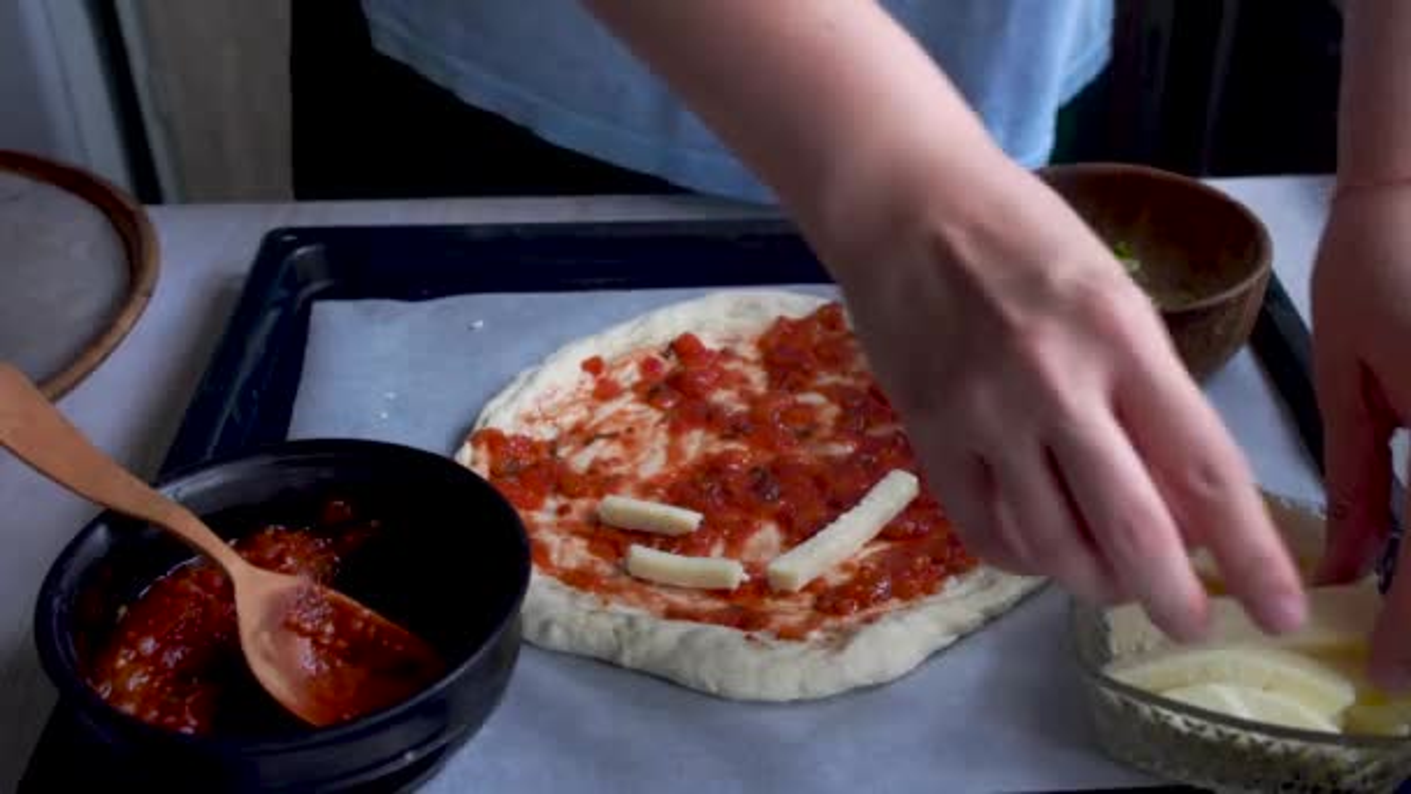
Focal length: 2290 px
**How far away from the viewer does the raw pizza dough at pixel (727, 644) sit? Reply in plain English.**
The raw pizza dough at pixel (727, 644) lies at roughly 0.916 m from the camera.

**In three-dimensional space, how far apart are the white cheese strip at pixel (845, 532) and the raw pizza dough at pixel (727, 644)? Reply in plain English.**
The vector from the white cheese strip at pixel (845, 532) to the raw pizza dough at pixel (727, 644) has a length of 0.090 m.

